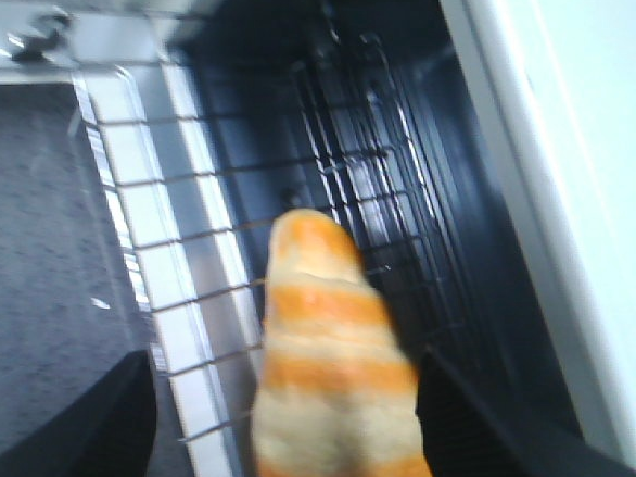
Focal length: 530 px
(1) Given the gripper's current pointing direction, how far ahead of the fingertips is the bread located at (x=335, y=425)?
A. 9.1 cm
B. 4.2 cm
Solution: B
(2) Does reaching the bread mean moving the hand left or right?
A. right
B. left
Solution: A
(3) in gripper frame, up/down to the bread?
A. down 4.5 cm
B. up 4.5 cm
Solution: A
